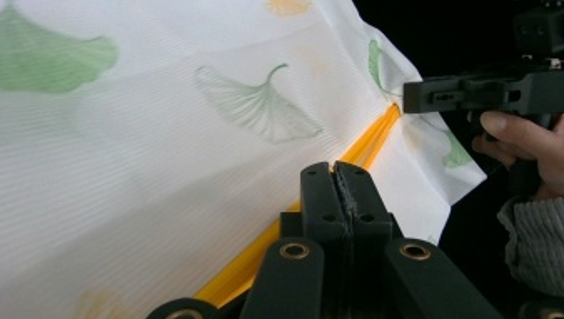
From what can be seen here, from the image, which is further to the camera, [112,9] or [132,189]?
[112,9]

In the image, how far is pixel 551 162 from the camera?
0.856ft

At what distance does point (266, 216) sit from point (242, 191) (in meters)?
0.014

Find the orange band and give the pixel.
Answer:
(372, 141)

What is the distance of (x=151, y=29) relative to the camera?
0.489 ft

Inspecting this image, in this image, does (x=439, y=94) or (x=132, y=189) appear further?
(x=439, y=94)

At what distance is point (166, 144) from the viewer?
0.115m

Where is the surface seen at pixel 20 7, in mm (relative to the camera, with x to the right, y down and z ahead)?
(-82, -48, 119)

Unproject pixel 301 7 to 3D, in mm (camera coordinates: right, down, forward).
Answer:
(13, -104, 251)

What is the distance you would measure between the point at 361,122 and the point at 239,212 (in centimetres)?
12.6

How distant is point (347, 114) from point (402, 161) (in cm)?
6.0

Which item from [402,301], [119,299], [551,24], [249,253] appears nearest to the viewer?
[402,301]

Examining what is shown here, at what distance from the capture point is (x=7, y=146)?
93 millimetres

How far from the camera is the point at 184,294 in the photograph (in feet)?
0.312

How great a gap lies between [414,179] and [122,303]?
0.214 m

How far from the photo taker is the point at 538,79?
0.816 feet

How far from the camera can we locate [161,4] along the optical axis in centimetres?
16.4

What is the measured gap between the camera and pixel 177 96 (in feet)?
0.445
